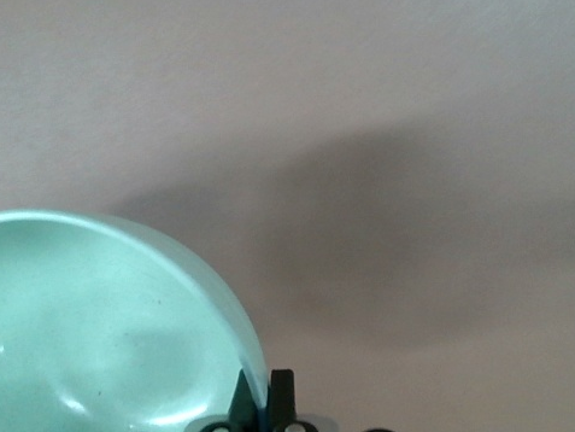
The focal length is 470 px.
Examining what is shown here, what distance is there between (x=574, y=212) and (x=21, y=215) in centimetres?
26.5

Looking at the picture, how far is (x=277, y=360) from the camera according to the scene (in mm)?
320

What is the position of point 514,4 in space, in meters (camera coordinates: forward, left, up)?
(0.230, -0.113, 0.106)

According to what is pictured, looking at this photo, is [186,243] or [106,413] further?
[186,243]

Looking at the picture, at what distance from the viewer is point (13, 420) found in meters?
0.172

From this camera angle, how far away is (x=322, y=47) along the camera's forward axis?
0.254 meters

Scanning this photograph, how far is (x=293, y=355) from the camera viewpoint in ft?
1.039

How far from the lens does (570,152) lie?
0.245 m

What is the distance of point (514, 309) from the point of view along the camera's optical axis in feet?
0.912

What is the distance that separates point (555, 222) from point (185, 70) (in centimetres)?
22.8

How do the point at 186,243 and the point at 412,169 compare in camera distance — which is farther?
the point at 186,243

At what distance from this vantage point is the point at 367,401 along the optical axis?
12.49 inches

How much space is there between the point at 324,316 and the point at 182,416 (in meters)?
0.134

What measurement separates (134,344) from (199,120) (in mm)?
143

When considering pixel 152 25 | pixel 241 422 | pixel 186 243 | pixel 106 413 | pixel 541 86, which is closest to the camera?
pixel 241 422

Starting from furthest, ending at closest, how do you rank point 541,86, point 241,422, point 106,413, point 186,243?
1. point 186,243
2. point 541,86
3. point 106,413
4. point 241,422

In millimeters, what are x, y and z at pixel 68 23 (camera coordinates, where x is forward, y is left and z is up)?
(277, 129, 113)

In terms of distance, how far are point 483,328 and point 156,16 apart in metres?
0.269

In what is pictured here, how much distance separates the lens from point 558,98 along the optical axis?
0.239 meters

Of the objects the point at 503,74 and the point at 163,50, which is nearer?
the point at 503,74

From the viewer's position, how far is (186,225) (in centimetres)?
30.2

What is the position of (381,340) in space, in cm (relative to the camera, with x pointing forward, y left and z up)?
(30.1, -6.1, -8.1)

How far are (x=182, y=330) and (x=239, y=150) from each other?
5.12 inches
